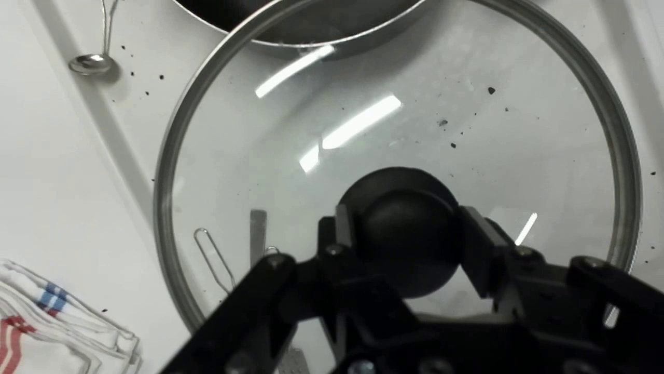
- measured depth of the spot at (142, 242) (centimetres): 38.9
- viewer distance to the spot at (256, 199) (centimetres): 37.0
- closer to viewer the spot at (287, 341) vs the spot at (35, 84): spot at (287, 341)
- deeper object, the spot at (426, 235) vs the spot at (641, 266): spot at (641, 266)
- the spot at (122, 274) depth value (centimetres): 40.0
